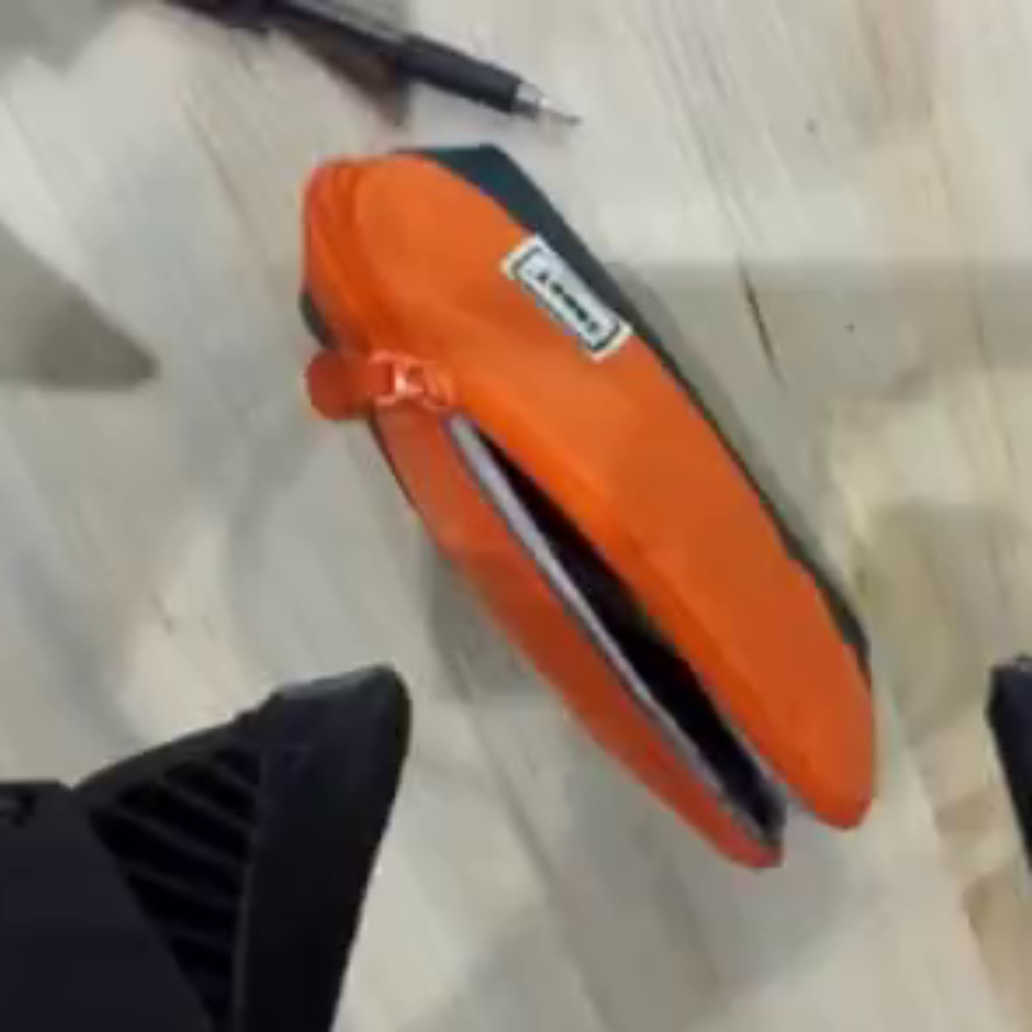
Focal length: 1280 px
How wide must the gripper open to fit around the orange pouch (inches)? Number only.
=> 3.2
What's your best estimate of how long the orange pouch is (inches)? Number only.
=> 8.9
